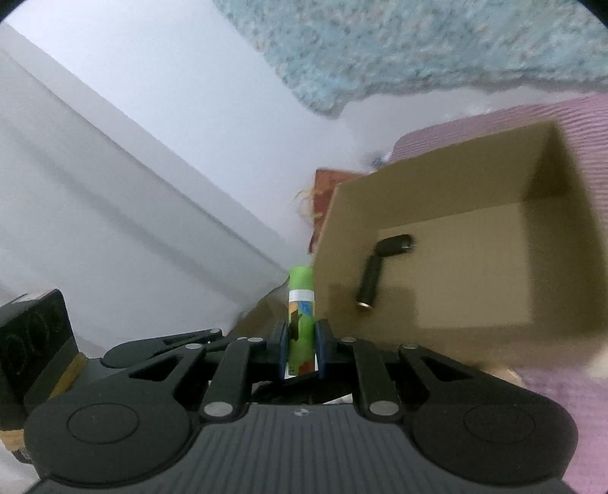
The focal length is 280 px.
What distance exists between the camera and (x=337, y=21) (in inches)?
24.63

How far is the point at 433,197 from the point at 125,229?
96.6 cm

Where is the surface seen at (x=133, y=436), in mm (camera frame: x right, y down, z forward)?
(-34, 36, 40)

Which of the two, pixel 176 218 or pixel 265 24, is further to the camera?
pixel 176 218

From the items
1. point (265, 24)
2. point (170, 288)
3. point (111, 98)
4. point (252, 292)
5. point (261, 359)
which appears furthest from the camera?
point (252, 292)

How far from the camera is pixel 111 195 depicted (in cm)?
81.1

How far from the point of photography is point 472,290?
0.909ft

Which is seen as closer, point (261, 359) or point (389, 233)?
point (261, 359)

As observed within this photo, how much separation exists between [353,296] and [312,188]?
26.64 inches

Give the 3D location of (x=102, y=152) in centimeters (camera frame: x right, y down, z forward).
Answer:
(-70.0, -35.8, 75.2)

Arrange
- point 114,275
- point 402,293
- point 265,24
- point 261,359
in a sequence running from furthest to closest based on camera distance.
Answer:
point 114,275
point 265,24
point 402,293
point 261,359

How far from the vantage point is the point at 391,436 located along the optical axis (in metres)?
0.046

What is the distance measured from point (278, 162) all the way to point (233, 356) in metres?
0.866

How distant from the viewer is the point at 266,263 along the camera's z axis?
122.2cm

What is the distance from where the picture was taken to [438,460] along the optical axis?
3.7 centimetres

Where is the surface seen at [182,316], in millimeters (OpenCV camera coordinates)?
(-480, 246, 1033)

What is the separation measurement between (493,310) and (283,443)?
29.0cm

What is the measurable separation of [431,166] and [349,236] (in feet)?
0.452

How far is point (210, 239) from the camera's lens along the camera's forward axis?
3.480ft

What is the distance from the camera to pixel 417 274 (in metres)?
0.343

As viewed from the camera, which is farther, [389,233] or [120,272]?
[120,272]

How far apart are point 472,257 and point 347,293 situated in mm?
164

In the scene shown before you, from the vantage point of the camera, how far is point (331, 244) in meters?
0.332
